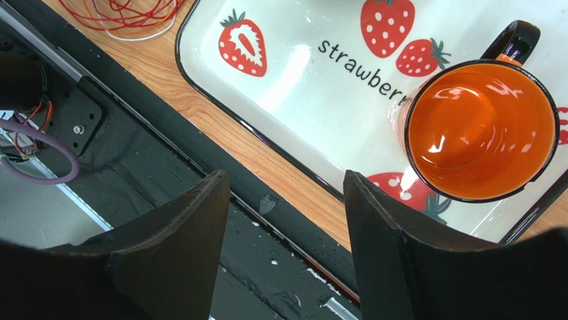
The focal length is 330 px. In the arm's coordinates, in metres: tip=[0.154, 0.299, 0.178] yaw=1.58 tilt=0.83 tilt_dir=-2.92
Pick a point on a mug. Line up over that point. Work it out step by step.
Mug: at (479, 119)
Spot straight below the gripper: (327, 146)
Offset right in the image: about 0.127 m
Offset up in the image: about 0.026 m
Image right, in the arm's axes = (cos(yaw), sin(yaw)) = (cos(1.58), sin(1.58)) = (-0.009, 1.000)
Image up, in the arm's axes = (-sin(yaw), cos(yaw)) = (-1.000, -0.009)
Move = offset right * image right + offset up * image up = 0.127 * (-0.009, 1.000) + 0.026 * (-1.000, -0.009) = (-0.027, 0.127) m
Target = tip + move = (0.154, 0.299) + (-0.027, 0.127) = (0.127, 0.426) m
Distance to move = sqrt((-0.027)^2 + 0.127^2) = 0.130 m
Lined up before moving (within 0.02 m)? 0.130 >= 0.02, so no
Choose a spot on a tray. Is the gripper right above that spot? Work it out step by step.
Tray: at (318, 110)
Spot straight below the gripper: (327, 146)
Offset right in the image: about -0.009 m
Offset up in the image: about 0.035 m
Image right, in the arm's axes = (cos(yaw), sin(yaw)) = (cos(1.58), sin(1.58)) = (-0.009, 1.000)
Image up, in the arm's axes = (-sin(yaw), cos(yaw)) = (-1.000, -0.009)
Move = offset right * image right + offset up * image up = -0.009 * (-0.009, 1.000) + 0.035 * (-1.000, -0.009) = (-0.035, -0.009) m
Target = tip + move = (0.154, 0.299) + (-0.035, -0.009) = (0.119, 0.290) m
Distance to move = sqrt((-0.035)^2 + (-0.009)^2) = 0.036 m
Lined up (within 0.02 m)? 0.036 >= 0.02, so no
